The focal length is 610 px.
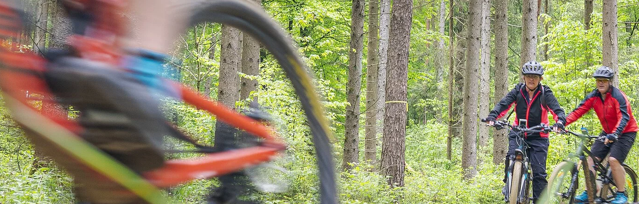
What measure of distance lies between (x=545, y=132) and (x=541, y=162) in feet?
1.23

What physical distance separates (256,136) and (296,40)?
16.7 meters

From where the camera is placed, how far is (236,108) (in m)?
9.81

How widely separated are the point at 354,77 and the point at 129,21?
1144 centimetres

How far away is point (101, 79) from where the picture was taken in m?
1.80

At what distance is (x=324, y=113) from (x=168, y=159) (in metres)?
1.23

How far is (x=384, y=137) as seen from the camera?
38.4 ft

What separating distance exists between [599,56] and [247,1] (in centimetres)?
1694

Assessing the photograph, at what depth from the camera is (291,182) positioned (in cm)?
324

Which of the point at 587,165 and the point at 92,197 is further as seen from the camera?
the point at 587,165

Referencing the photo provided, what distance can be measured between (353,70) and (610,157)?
6877 millimetres

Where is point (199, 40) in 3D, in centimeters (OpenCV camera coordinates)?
(-121, -62, 627)

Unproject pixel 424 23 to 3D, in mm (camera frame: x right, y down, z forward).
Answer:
(4390, -3245, 25644)

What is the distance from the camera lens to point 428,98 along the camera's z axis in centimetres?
3166

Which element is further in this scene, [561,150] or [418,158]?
[418,158]

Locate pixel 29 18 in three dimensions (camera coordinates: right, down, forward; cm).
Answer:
(-103, -30, 223)

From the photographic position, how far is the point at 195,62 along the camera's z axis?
1216cm

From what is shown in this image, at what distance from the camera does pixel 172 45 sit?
2167mm

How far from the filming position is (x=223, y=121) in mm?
2682

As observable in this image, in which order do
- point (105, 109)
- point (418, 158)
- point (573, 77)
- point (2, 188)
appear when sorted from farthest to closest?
point (418, 158) → point (573, 77) → point (2, 188) → point (105, 109)

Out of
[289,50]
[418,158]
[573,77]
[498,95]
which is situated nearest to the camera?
[289,50]

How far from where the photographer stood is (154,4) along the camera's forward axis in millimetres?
2174
